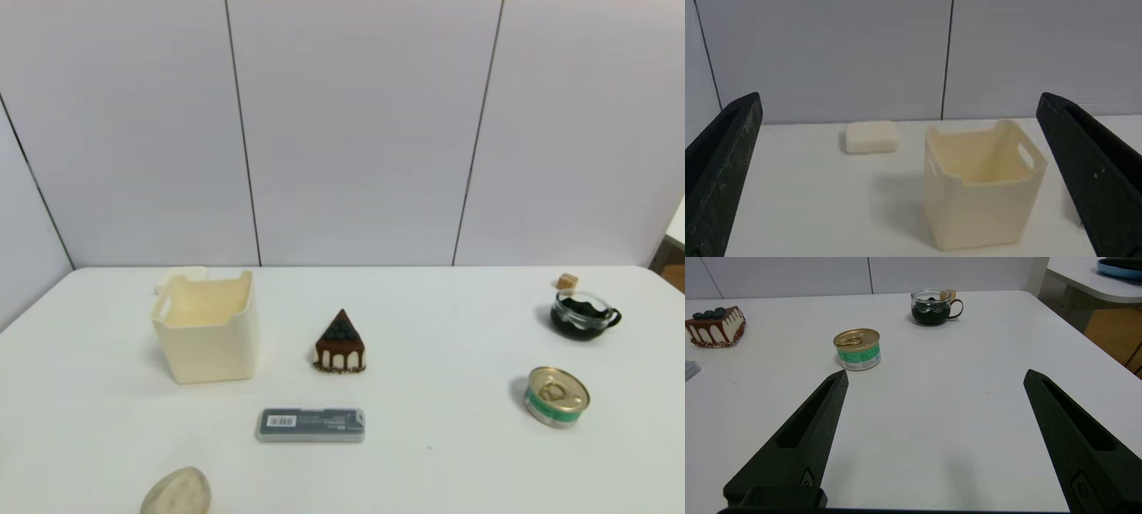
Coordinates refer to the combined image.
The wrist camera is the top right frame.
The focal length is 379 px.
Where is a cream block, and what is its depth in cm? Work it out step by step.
Pixel: (871, 136)
Edges: (842, 139), (897, 136)
Size in the image = √((897 - 842)² + (139 - 136)²) = 55 px
True size ≈ 8.8 cm
Depth = focal length · true size / size in the image = 379 · 8.8 / 55 = 60.6 cm
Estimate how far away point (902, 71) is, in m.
0.66
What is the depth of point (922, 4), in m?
0.59
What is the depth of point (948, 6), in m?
0.59
